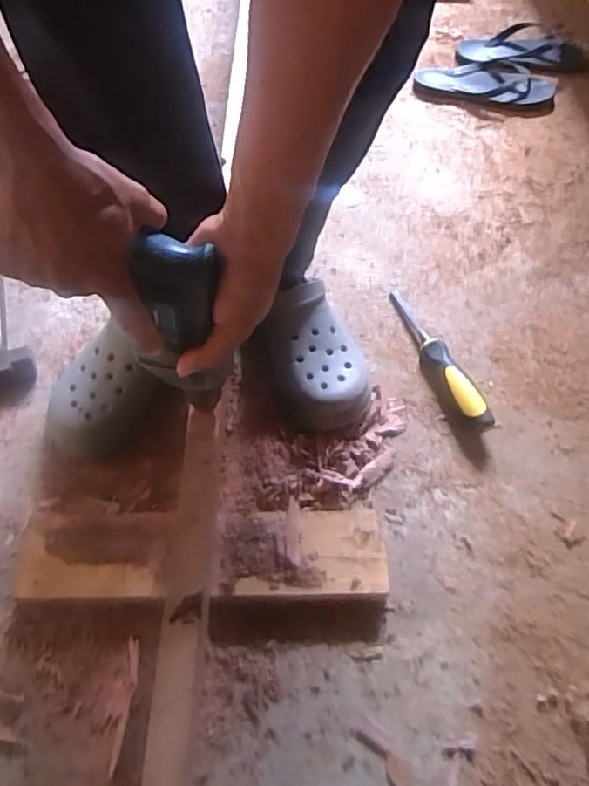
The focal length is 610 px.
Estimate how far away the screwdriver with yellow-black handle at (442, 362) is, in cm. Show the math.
Edges: (389, 293), (488, 428)
Physical size ≈ 21.4 cm
Apparent size = sqrt((488 - 389)^2 + (428 - 293)^2) = 167 px
Depth = focal length * physical size / apparent size = 610 * 21.4 / 167 = 78.2 cm
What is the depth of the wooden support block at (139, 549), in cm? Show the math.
Edges: (16, 563), (387, 556)
Physical size ≈ 38.0 cm
Apparent size = sqrt((387 - 16)^2 + (563 - 556)^2) = 371 px
Depth = focal length * physical size / apparent size = 610 * 38.0 / 371 = 62.5 cm
